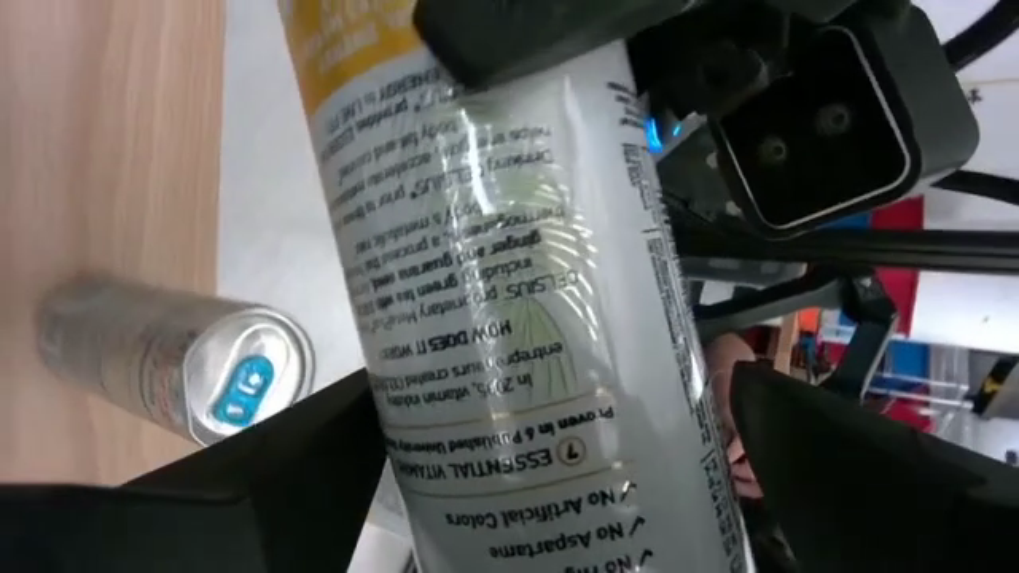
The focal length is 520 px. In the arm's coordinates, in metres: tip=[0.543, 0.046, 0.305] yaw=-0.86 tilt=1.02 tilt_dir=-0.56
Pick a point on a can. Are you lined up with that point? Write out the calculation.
Can: at (199, 360)
Spot straight below the gripper: (242, 329)
Offset right in the image: about -0.014 m
Offset up in the image: about -0.009 m
Image right, in the arm's axes = (cos(yaw), sin(yaw)) = (cos(-0.86), sin(-0.86)) = (0.652, -0.758)
Image up, in the arm's axes = (-sin(yaw), cos(yaw)) = (0.758, 0.652)
Move = offset right * image right + offset up * image up = -0.014 * (0.652, -0.758) + (-0.009) * (0.758, 0.652) = (-0.016, 0.005) m
Target = tip + move = (0.543, 0.046) + (-0.016, 0.005) = (0.527, 0.051) m
Length of the move = sqrt((-0.016)^2 + 0.005^2) = 0.017 m
Lined up (within 0.02 m)? 0.017 < 0.02, so yes
